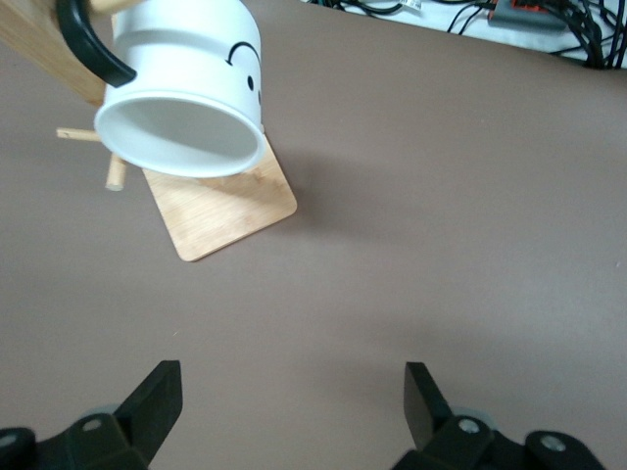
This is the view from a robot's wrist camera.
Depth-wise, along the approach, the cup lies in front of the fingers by 8.6 cm.
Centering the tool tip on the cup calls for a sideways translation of 7.6 cm left.
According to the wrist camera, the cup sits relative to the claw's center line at 13.5 cm up.
